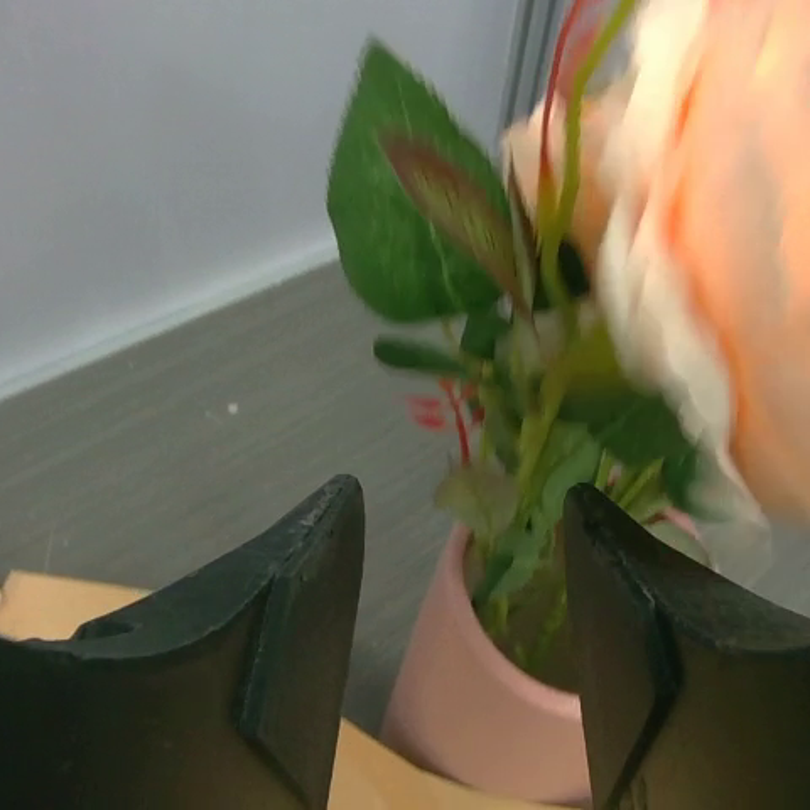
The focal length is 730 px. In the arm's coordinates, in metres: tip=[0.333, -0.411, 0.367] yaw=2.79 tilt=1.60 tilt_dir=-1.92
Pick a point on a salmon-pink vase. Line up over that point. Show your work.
Salmon-pink vase: at (480, 724)
Going straight down, the gripper lands at: (405, 746)
Offset right in the image: about 0.019 m
Offset up in the image: about -0.011 m, after correcting for the viewing angle (in raw pixels, the point is above the landing spot)
Image right, in the arm's axes = (cos(yaw), sin(yaw)) = (cos(2.79), sin(2.79)) = (-0.939, 0.344)
Image up, in the arm's axes = (-sin(yaw), cos(yaw)) = (-0.344, -0.939)
Move = offset right * image right + offset up * image up = 0.019 * (-0.939, 0.344) + (-0.011) * (-0.344, -0.939) = (-0.014, 0.017) m
Goal = tip + move = (0.333, -0.411) + (-0.014, 0.017) = (0.319, -0.394) m
Length of the move = sqrt((-0.014)^2 + 0.017^2) = 0.022 m
Lined up to begin with (within 0.02 m)? 0.022 >= 0.02, so no
